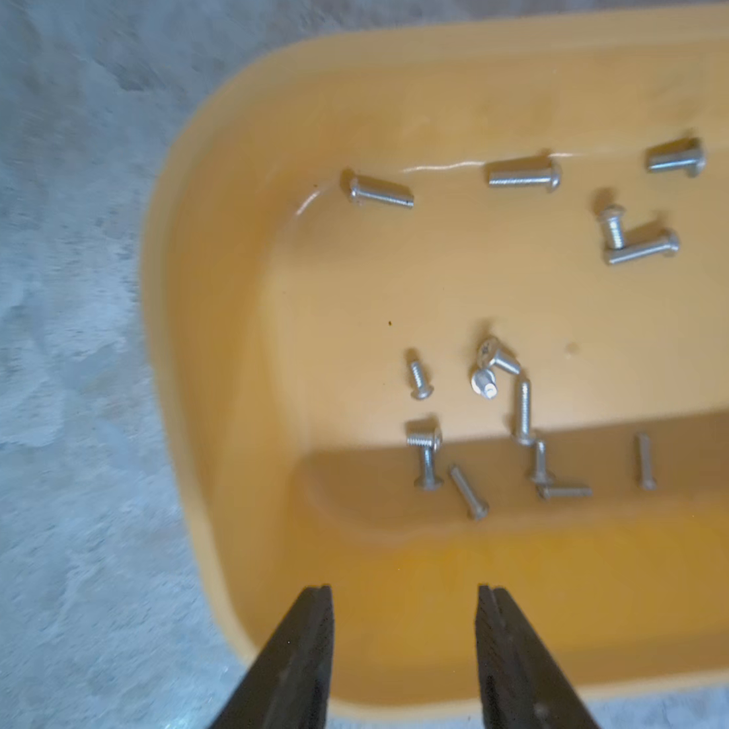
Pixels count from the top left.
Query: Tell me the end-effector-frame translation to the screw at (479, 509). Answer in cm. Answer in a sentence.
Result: You'd move 3 centimeters to the right, 5 centimeters down and 7 centimeters forward.
